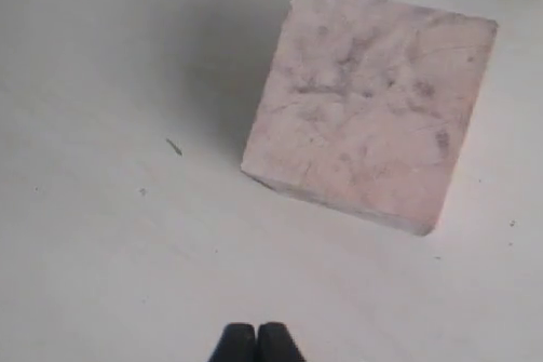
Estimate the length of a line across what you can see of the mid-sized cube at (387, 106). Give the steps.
Actual size ≈ 7.6 cm
Endpoints: (271, 71), (465, 131)
Size in pixels = √((465 − 271)² + (131 − 71)²) = 203 px
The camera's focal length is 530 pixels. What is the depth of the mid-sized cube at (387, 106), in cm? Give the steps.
Distance = focal length × actual size ÷ size in pixels = 530 × 7.6 ÷ 203 = 19.8 cm
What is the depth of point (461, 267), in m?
0.265
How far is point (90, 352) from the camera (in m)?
0.315
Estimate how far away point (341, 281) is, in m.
0.280
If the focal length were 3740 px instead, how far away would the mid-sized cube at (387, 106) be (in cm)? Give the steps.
Distance = focal length × actual size ÷ size in pixels = 3740 × 7.6 ÷ 203 = 140.0 cm
